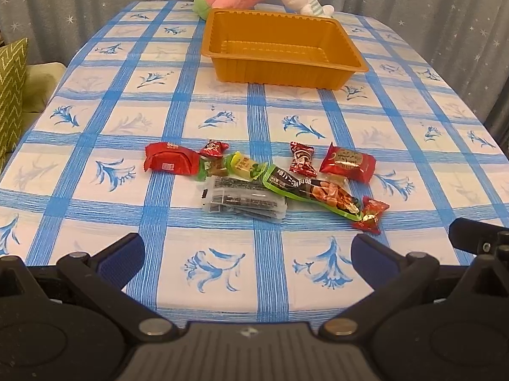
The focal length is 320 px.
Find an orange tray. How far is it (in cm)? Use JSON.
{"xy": [248, 45], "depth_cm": 61.4}
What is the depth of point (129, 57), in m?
0.557
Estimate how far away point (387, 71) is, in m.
0.611
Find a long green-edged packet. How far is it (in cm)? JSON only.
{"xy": [314, 190], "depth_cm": 32.0}
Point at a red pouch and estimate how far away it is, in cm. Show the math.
Position in the image: (168, 157)
Edge pixels: (145, 155), (199, 161)
Size in the image = sqrt((199 - 145)**2 + (161 - 155)**2) = 54 px
True size ~ 6.2 cm
Distance from the camera = focal length * true size / size in the image = 320 * 6.2 / 54 = 36.7 cm
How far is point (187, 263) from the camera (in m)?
0.278
